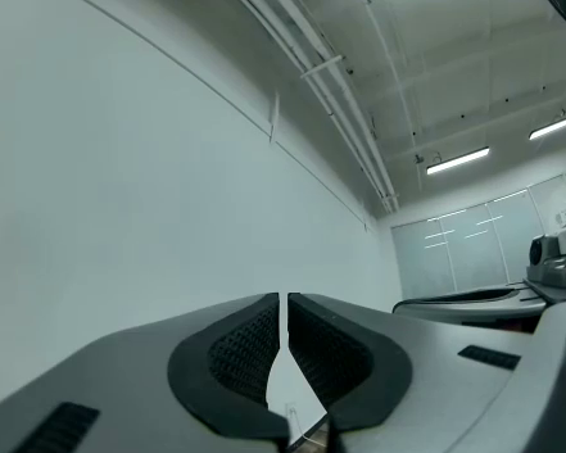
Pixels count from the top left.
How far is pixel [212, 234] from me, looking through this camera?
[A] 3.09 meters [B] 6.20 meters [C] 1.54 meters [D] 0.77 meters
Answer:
D
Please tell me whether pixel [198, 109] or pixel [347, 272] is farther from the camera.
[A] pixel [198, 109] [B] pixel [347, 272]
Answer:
B
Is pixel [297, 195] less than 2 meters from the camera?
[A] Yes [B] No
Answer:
A
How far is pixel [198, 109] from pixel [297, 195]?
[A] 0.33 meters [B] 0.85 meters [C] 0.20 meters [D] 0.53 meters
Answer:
B
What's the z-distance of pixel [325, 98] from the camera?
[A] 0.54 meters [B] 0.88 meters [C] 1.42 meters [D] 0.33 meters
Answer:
C
